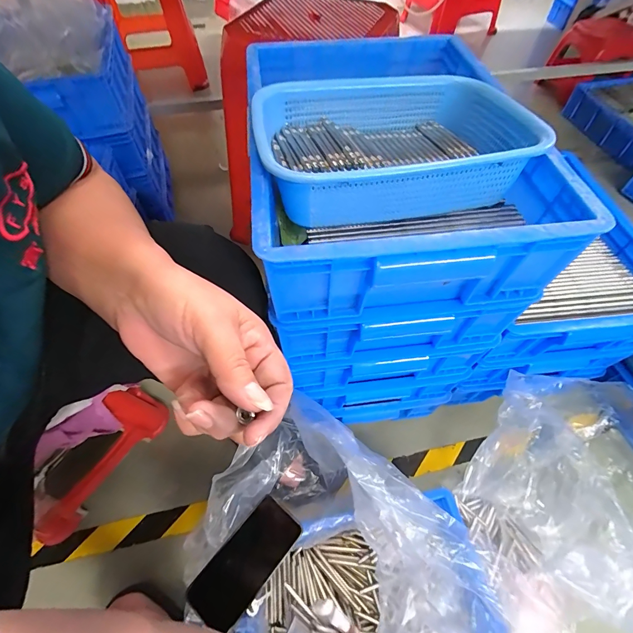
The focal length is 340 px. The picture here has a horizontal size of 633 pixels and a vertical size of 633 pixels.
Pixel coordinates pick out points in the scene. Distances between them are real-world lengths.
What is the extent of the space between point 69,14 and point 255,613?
1.153 m

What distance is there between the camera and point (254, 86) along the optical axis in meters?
0.408

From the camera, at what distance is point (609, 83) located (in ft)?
4.556

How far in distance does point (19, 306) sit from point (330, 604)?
1.643 ft

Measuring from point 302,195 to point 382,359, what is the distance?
25.3cm

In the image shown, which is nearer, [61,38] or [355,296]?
[355,296]

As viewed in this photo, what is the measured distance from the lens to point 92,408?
1.629 ft

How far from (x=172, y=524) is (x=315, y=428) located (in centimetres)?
38.5

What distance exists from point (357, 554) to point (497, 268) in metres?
0.505

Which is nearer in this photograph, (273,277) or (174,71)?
(273,277)

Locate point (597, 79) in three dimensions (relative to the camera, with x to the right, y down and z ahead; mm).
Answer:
(1140, -961, 1374)

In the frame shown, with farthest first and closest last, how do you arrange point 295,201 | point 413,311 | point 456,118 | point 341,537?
point 341,537
point 456,118
point 413,311
point 295,201

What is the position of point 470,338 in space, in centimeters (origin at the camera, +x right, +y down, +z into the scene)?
(20.6, 2.9, 45.3)

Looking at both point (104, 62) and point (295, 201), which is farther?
point (104, 62)

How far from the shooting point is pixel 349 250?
0.885ft

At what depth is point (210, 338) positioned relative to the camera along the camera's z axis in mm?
193

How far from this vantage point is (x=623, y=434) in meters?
0.665

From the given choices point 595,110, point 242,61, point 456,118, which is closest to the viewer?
point 456,118

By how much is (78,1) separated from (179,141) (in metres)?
0.704

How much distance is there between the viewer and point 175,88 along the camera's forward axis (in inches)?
53.73

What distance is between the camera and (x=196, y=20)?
171.1 cm

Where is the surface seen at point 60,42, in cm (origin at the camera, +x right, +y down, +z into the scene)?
(-53.6, -57.3, 70.8)

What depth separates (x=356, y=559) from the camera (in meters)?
0.553
